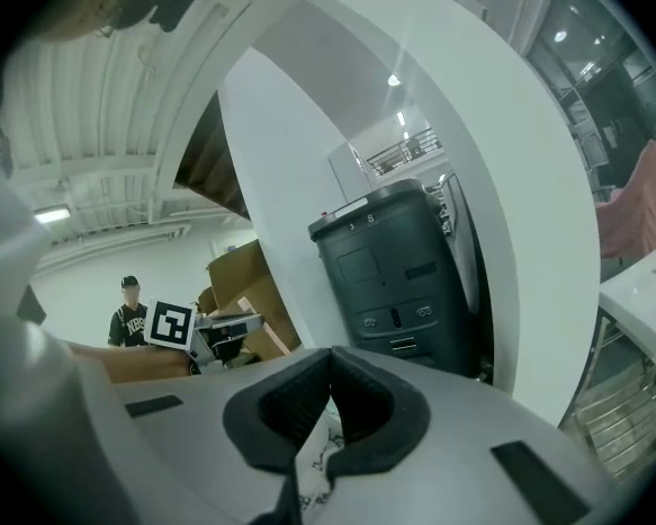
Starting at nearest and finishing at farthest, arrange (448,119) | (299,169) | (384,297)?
(448,119) → (384,297) → (299,169)

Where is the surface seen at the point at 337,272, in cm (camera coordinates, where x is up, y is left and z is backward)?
(-4.1, -3.8, -72.7)

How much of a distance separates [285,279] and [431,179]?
5.473m

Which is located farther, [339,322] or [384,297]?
[339,322]

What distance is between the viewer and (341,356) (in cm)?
9.2

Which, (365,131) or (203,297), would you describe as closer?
(203,297)

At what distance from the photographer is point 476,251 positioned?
632 mm

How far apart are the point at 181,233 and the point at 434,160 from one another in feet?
21.742

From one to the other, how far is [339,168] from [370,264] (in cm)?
143.4

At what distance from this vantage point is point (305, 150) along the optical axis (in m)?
1.349

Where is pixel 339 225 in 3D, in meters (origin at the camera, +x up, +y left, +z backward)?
(0.145, -0.044, -0.660)

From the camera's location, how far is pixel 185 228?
2454mm

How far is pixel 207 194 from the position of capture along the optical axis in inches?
76.03

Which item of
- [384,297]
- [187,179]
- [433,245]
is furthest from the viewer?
[187,179]

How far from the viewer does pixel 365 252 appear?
2.102 ft

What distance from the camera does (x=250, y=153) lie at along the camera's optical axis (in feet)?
2.688

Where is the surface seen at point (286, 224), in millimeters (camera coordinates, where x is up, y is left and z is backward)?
(207, 229, -906)

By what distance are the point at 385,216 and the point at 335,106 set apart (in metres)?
4.844

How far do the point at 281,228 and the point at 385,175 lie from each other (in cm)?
529.9

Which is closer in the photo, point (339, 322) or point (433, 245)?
point (433, 245)

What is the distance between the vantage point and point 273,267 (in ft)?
2.712

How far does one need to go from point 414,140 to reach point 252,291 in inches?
240.86

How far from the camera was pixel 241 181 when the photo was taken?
2.672 feet
